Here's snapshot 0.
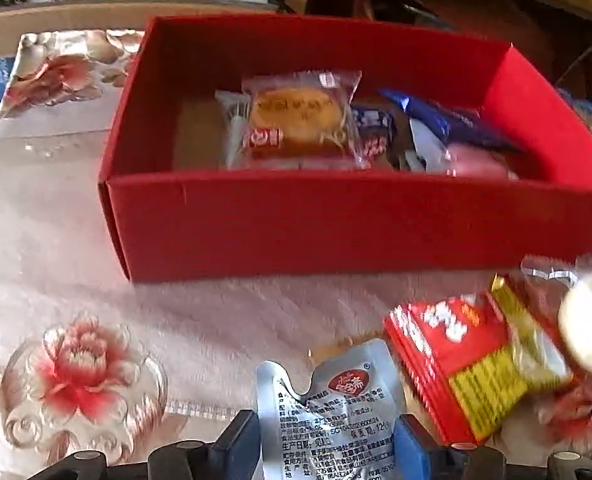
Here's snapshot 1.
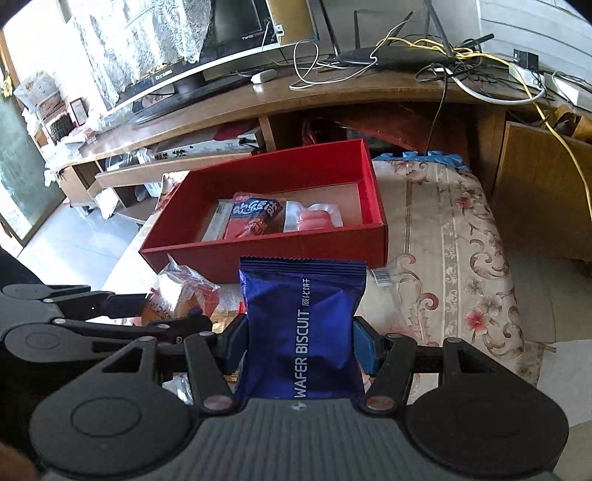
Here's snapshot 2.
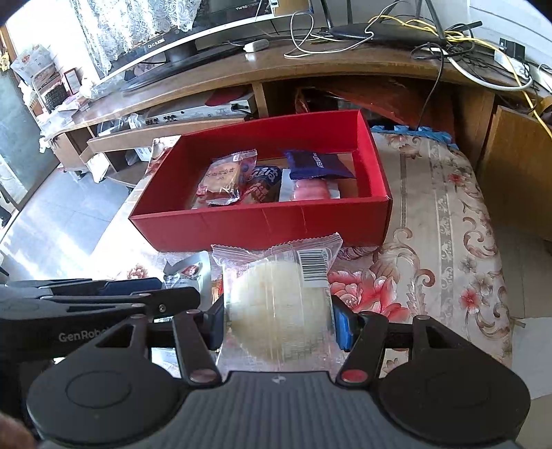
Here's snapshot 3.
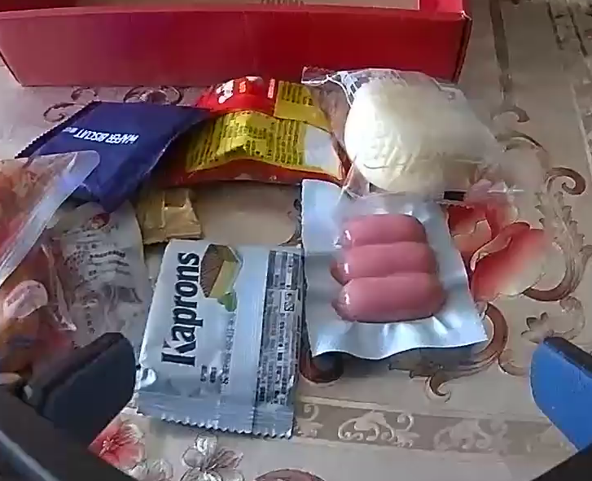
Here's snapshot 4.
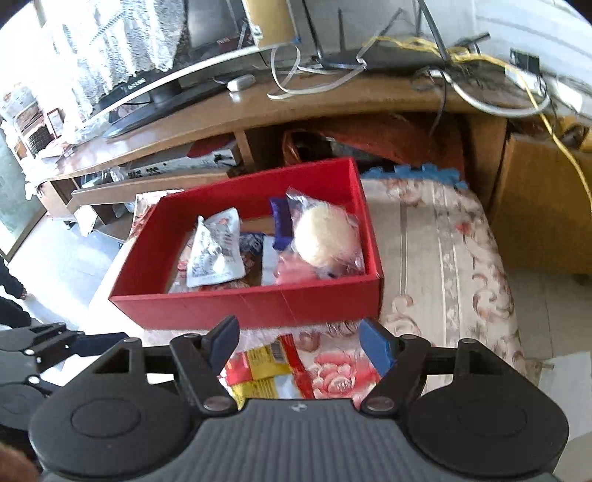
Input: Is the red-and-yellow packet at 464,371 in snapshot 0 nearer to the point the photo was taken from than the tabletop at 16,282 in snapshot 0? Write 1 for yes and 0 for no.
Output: 1
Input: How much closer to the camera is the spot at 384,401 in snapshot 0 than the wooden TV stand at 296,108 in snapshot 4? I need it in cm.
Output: 18.1
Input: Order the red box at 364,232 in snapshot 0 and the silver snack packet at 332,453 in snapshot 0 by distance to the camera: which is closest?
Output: silver snack packet
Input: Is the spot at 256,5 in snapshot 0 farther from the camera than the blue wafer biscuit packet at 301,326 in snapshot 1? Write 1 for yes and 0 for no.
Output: 1
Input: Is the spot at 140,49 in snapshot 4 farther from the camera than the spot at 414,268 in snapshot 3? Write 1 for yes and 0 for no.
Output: 1
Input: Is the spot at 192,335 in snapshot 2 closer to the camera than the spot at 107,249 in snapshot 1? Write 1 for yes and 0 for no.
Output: 1
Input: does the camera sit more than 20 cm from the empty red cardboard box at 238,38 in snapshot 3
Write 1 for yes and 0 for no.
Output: 1
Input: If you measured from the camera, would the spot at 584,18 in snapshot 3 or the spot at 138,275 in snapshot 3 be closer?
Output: spot at 138,275 in snapshot 3
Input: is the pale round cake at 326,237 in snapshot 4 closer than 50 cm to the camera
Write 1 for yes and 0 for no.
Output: 1
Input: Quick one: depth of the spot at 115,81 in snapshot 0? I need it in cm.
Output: 36.7
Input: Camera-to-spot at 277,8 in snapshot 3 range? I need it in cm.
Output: 29.2
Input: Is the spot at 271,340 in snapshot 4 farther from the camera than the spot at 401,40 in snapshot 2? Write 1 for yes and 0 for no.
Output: 0
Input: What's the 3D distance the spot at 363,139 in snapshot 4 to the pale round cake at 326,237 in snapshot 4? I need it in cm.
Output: 25.8
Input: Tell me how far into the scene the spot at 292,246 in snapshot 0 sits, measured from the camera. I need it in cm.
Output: 22.8
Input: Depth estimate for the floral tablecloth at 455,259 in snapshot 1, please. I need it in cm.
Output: 27.3
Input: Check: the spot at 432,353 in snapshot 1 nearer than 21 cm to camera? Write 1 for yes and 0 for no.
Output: 1
